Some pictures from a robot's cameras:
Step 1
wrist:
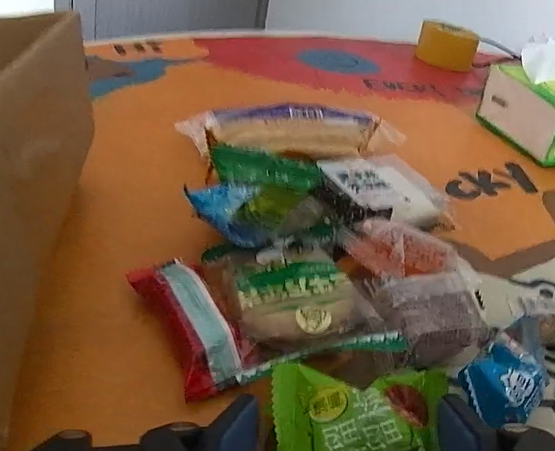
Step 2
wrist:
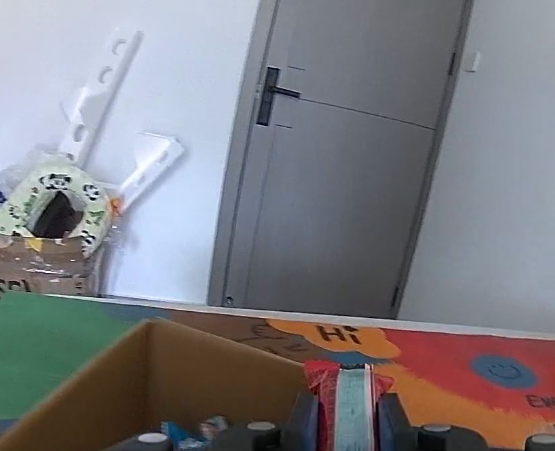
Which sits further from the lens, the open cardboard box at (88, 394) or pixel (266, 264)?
Pixel (266, 264)
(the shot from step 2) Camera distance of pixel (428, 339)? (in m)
0.642 meters
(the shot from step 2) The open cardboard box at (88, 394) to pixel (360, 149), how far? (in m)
1.892 meters
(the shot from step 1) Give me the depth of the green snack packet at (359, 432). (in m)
0.144 meters
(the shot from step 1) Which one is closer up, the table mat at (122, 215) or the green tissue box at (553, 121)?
The table mat
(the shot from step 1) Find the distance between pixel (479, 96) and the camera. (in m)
0.521 meters
